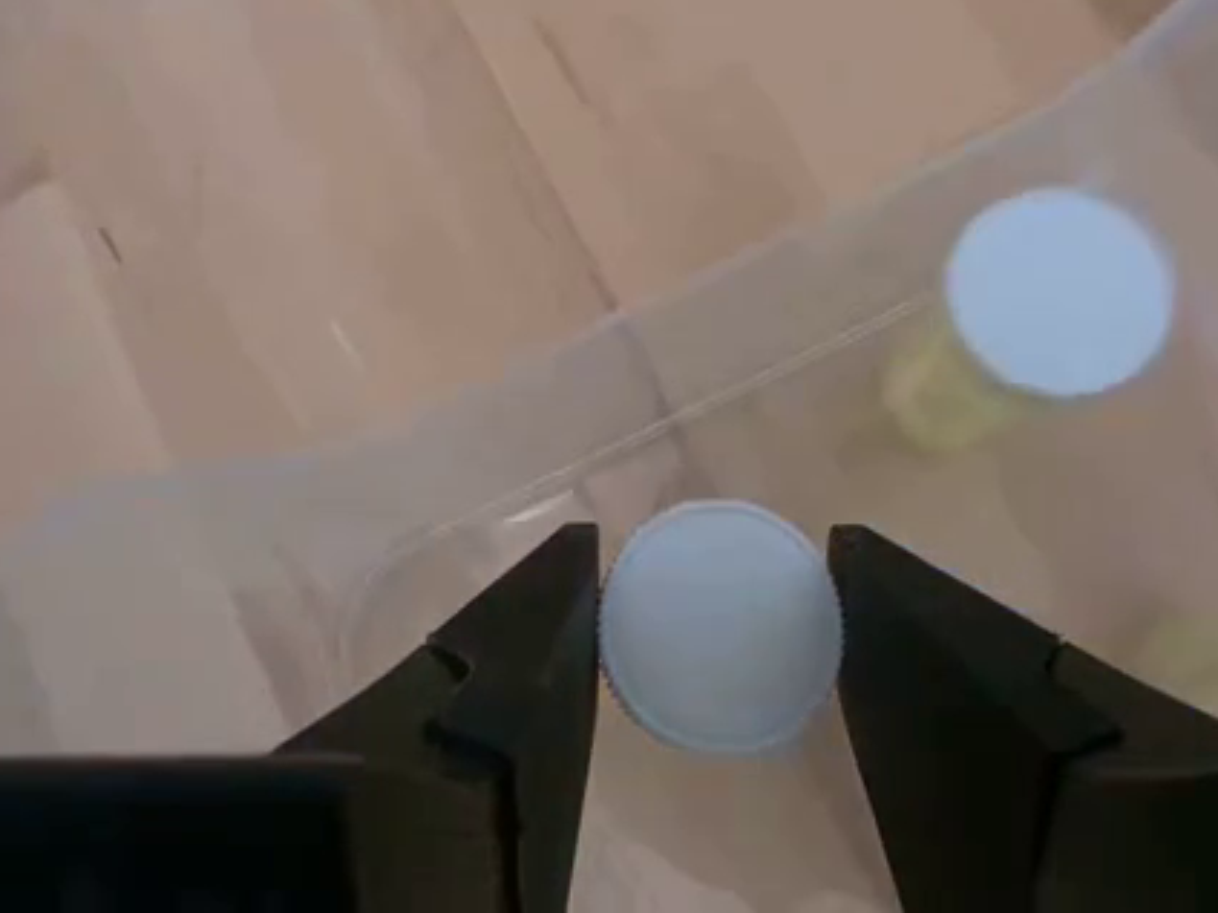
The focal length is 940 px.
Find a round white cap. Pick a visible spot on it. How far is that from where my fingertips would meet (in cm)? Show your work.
Where the fingertips would meet: pixel (733, 558), depth ≈ 10.9 cm
Round white cap: pixel (1061, 269), depth ≈ 10.9 cm
Ahead = object depth − fingertip depth = 10.9 − 10.9 = 0.0 cm
Right of the fingertips ≈ 3.8 cm
Down from the fingertips ≈ -3.4 cm
Distance = √(ahead² + right² + down²) = √(0.0² + 3.8² + (-3.4)²) = 5.1 cm
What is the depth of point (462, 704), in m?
0.065
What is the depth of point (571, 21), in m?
0.194
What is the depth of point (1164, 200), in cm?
17.7
